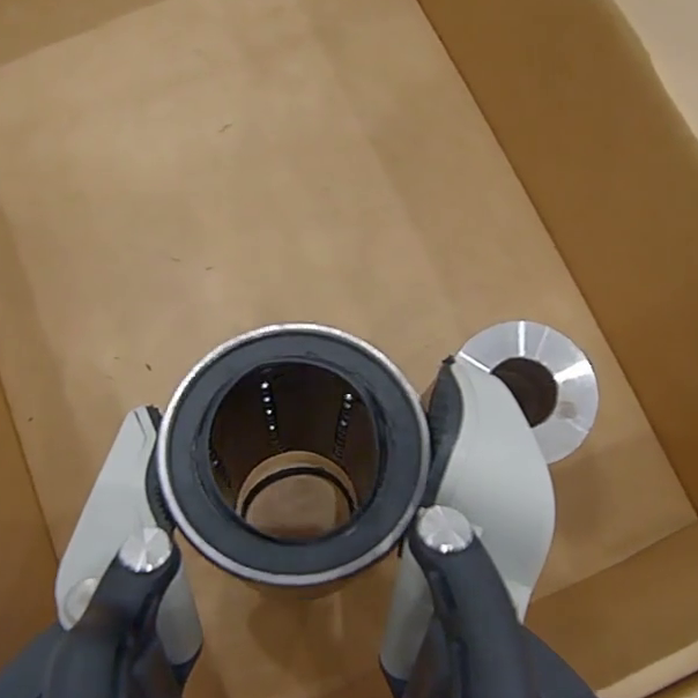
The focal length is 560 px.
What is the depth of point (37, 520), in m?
0.178
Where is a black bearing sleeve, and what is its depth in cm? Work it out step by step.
Location: (402, 450)
Endpoints: (240, 577), (348, 334)
Size in the image = √((348 - 240)² + (577 - 334)²) = 266 px
Physical size ≈ 5.2 cm
Depth = focal length · physical size / size in the image = 560 · 5.2 / 266 = 10.9 cm
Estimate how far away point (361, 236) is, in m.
0.200
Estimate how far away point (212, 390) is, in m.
0.110
